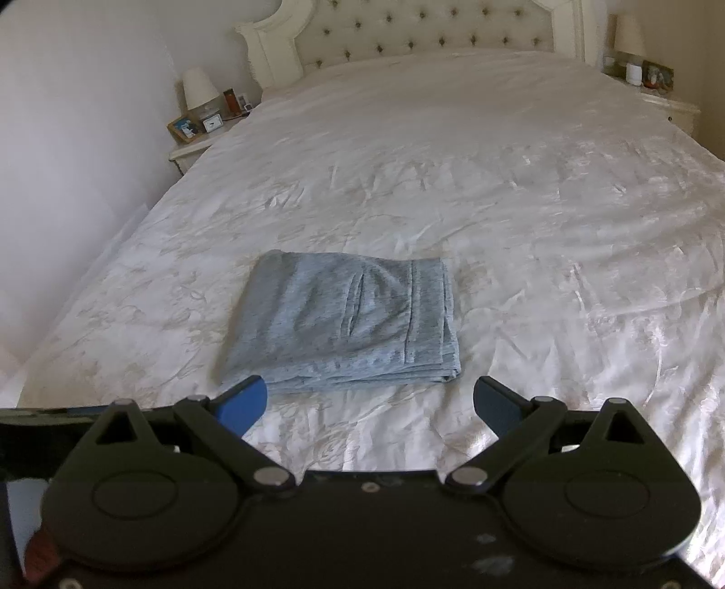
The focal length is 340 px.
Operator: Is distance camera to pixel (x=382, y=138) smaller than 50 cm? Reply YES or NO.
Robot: NO
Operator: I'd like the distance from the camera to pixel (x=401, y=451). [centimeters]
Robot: 31.9 cm
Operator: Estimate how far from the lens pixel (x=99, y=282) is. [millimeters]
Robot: 652 mm
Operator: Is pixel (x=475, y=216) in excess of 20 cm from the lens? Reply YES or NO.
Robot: YES
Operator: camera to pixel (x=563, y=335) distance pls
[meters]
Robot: 0.355 m
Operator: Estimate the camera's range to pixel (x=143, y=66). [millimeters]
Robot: 1303 mm
